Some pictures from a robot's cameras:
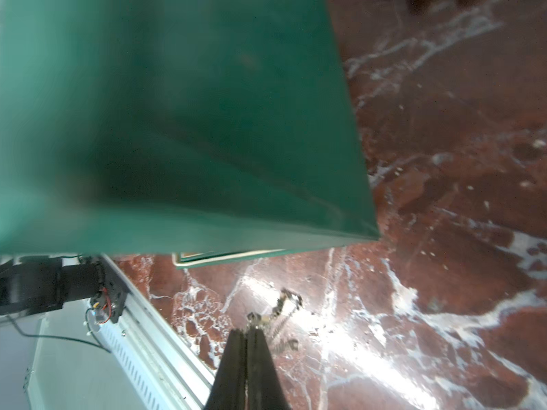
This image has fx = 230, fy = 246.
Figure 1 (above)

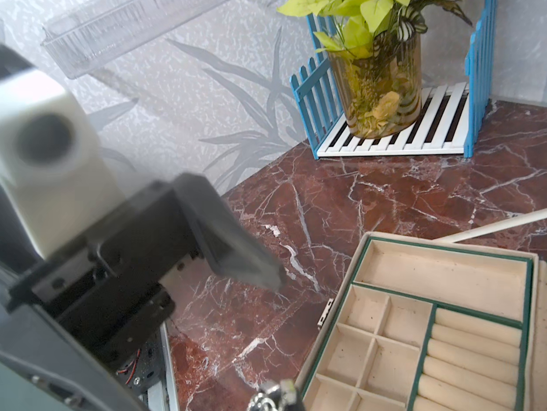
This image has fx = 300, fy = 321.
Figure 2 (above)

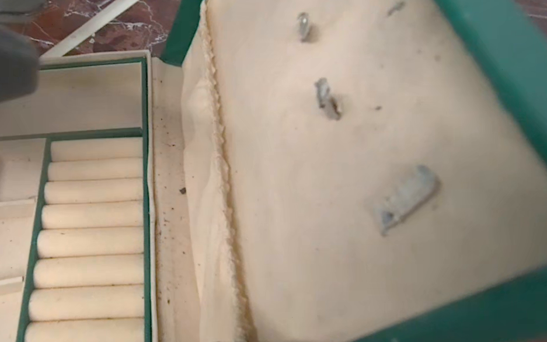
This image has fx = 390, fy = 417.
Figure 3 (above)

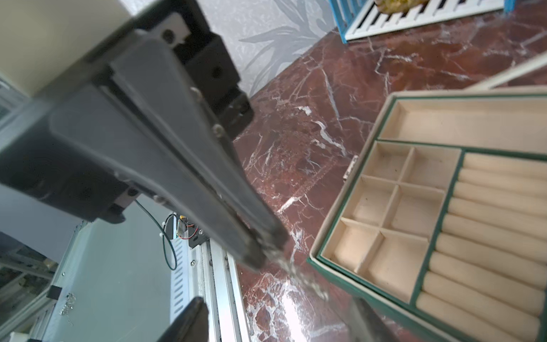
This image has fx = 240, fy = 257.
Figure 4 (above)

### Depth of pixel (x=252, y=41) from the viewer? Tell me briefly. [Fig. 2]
Close to 69.3 cm.

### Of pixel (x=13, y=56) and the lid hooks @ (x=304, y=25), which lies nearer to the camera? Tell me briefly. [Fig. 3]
Going with pixel (x=13, y=56).

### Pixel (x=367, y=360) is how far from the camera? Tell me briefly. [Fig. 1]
That's 20.4 cm.

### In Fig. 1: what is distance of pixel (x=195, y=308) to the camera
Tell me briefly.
About 30.4 cm.

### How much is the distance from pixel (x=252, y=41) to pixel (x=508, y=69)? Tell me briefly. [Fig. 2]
I get 51.0 cm.

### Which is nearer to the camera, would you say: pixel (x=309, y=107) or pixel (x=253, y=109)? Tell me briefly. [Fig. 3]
pixel (x=309, y=107)

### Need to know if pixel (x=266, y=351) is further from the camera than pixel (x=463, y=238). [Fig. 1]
No.

